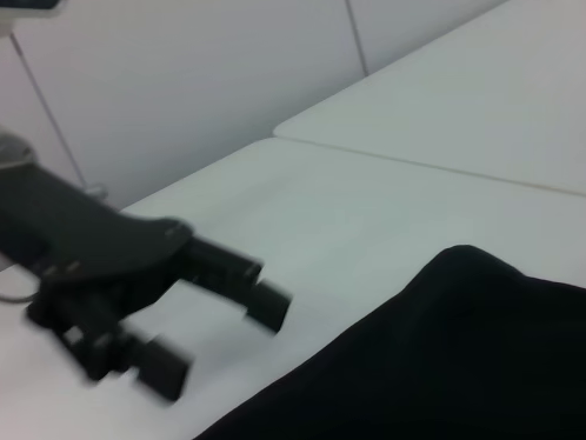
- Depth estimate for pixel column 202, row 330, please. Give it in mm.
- ~502 mm
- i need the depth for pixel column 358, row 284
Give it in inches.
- ~19.3 in
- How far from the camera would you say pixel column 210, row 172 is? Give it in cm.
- ~80.6 cm
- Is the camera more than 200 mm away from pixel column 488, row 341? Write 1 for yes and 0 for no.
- 1
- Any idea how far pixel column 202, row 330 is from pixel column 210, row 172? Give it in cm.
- ~33.3 cm
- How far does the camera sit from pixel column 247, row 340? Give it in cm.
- ~47.1 cm
